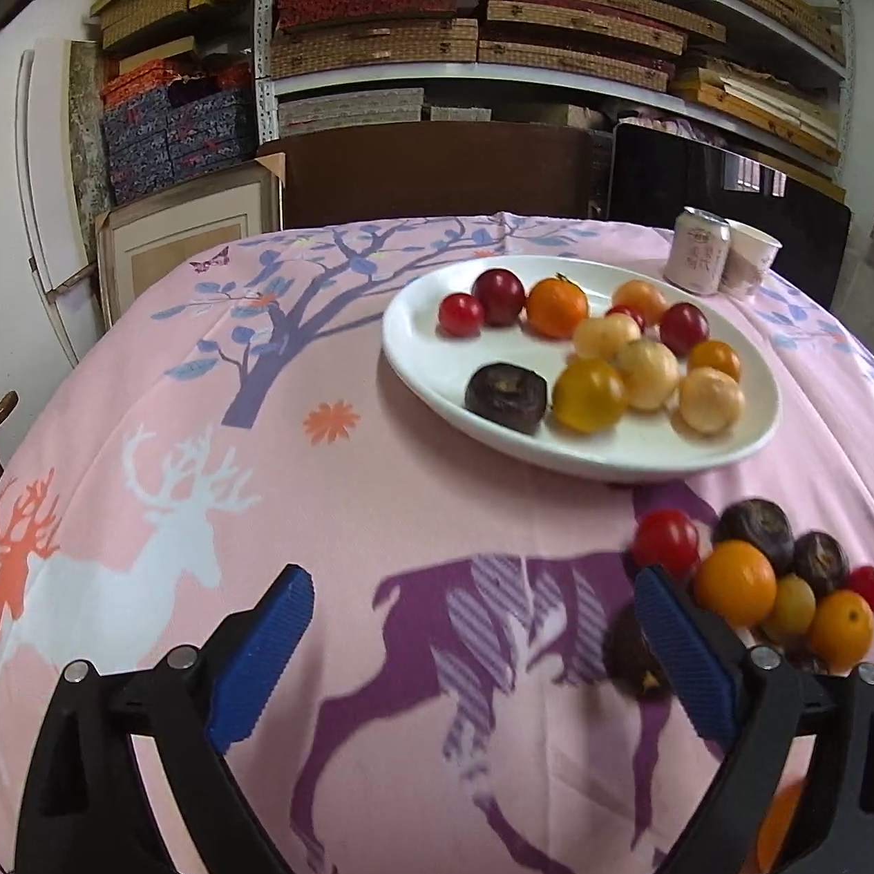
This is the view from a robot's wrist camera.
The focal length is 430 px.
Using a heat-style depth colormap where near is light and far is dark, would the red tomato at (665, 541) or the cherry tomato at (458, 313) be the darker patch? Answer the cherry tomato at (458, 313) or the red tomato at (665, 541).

The cherry tomato.

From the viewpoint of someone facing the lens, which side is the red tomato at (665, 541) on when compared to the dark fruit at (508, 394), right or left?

Left.

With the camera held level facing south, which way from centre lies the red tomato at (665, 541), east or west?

West.

